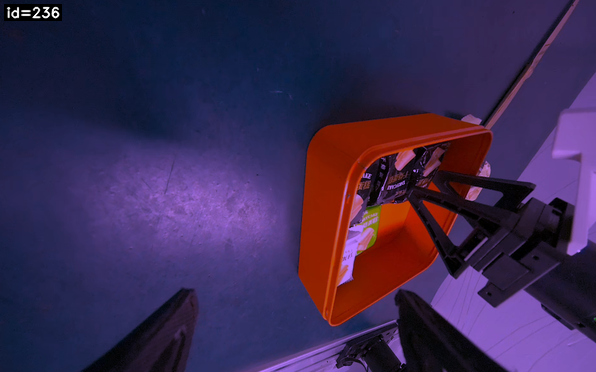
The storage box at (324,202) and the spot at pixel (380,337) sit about 488mm from each other.
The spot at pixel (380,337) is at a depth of 498mm.
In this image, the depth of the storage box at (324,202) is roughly 167mm.
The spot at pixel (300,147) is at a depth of 175mm.
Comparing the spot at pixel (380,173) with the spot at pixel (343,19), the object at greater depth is the spot at pixel (380,173).
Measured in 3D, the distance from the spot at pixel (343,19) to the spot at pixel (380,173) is 118mm.
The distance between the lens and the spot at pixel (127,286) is 156mm.
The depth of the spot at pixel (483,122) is 307mm.
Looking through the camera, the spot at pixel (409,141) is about 154mm away.
